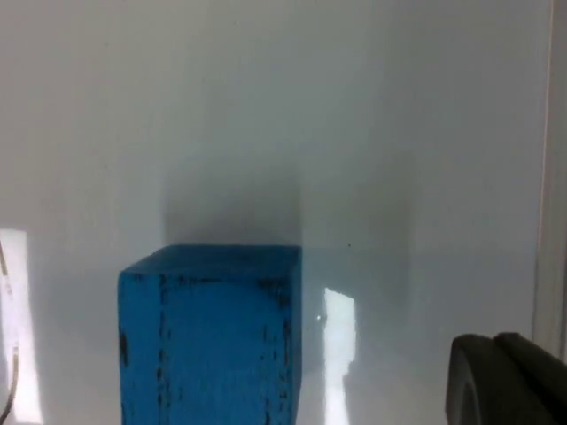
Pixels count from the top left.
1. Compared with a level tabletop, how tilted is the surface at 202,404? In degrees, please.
1
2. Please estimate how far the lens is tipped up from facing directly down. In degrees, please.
9
